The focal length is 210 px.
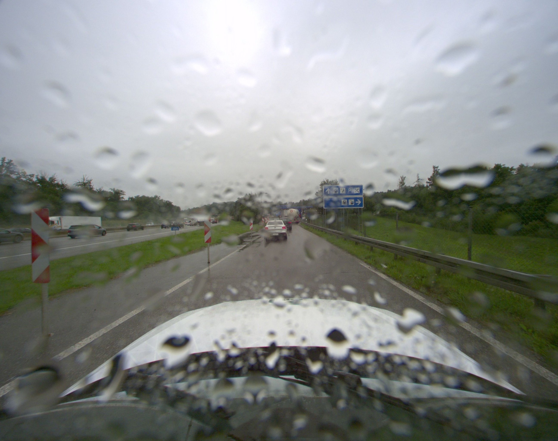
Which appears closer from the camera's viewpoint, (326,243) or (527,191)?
(326,243)

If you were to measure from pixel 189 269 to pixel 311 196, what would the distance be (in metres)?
18.1

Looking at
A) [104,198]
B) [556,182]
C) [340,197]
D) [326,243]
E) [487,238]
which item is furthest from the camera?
[556,182]

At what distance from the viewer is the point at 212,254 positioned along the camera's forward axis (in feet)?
25.5

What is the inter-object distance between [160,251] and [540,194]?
8328 cm

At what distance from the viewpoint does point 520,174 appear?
207ft

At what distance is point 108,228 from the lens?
10.4 feet

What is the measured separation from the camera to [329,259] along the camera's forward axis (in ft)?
25.7

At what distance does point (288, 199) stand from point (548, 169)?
239 feet

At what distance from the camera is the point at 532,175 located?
6409cm

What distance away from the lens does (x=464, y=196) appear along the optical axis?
7241 centimetres

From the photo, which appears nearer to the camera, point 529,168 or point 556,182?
point 556,182

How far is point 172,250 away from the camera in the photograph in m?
11.7

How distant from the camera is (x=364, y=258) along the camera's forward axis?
26.7 feet

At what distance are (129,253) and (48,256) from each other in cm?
820

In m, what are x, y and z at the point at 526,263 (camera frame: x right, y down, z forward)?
(31.91, 5.68, 27.30)

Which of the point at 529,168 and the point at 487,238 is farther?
the point at 529,168

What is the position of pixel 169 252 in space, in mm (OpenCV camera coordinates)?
(-5581, 1624, 10305)

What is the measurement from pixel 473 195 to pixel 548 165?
16759mm

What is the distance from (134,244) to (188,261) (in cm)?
720

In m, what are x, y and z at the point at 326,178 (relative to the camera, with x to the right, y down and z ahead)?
(8.96, -8.22, 42.90)

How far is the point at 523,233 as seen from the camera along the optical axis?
1472 inches

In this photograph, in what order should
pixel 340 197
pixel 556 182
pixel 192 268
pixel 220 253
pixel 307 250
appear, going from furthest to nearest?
pixel 556 182 → pixel 340 197 → pixel 307 250 → pixel 220 253 → pixel 192 268
